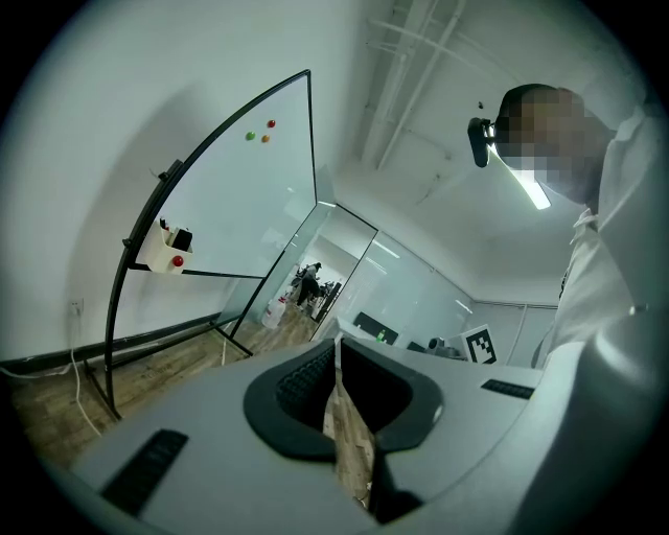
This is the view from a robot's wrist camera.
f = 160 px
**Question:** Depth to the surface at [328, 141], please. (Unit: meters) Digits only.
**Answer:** 1.577

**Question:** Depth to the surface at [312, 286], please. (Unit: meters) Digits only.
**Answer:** 3.319

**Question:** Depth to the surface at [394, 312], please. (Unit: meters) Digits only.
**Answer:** 2.339

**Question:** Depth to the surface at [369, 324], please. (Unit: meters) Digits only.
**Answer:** 2.303

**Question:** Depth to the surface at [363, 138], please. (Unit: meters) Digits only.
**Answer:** 2.130

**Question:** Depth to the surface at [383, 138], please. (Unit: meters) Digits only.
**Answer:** 1.967

